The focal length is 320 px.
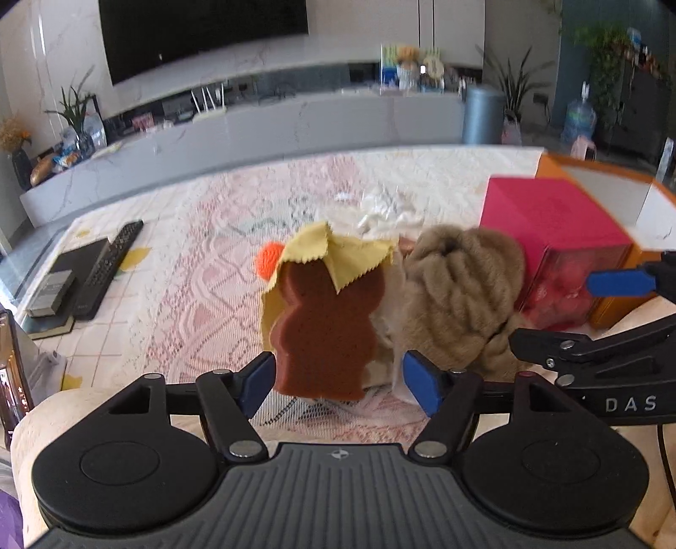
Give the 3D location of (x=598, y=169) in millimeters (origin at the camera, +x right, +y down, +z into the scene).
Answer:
(388, -169, 328)

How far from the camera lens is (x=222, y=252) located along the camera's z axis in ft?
1.30

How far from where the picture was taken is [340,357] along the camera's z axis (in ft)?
0.71

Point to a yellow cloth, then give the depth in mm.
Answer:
[338, 257], 218 mm

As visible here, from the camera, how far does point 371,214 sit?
32.5 cm

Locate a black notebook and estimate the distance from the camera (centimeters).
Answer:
[80, 257], 40.9 centimeters

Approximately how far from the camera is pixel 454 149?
61.4 cm

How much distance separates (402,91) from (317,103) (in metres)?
0.52

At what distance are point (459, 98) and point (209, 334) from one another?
1880 millimetres

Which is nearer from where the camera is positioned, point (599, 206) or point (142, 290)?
point (599, 206)

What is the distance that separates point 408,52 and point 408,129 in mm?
507

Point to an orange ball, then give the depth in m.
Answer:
(268, 257), 0.303 m

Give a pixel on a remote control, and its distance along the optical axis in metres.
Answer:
(107, 265), 0.381 metres

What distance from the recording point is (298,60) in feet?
4.88

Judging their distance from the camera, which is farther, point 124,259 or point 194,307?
point 124,259

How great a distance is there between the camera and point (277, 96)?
1.59m

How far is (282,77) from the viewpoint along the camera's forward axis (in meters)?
1.55

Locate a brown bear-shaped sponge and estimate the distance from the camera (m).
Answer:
[325,330], 0.215 m

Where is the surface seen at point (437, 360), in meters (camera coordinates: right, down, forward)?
(0.060, 0.048, 0.184)

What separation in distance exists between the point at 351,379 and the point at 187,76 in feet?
6.46

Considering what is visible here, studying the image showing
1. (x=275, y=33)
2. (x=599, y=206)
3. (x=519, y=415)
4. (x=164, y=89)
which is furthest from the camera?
(x=164, y=89)

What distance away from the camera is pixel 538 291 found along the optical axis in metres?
0.23
